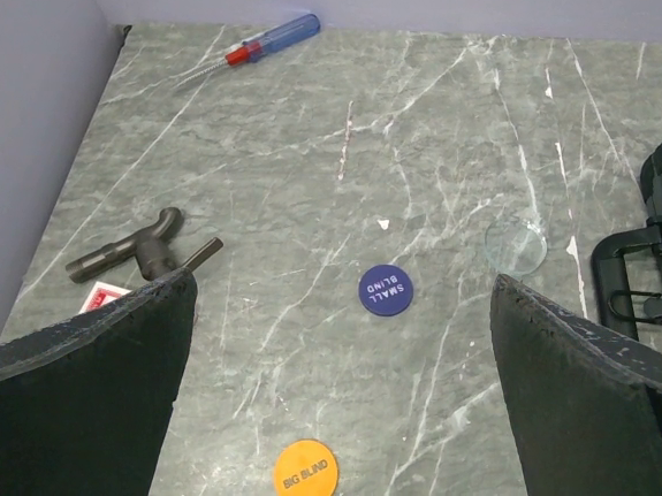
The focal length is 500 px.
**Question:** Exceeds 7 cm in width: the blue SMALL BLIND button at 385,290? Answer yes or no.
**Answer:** no

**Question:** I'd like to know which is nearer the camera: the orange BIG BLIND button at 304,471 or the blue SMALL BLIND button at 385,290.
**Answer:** the orange BIG BLIND button

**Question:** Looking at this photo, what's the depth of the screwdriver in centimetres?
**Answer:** 58.1 cm

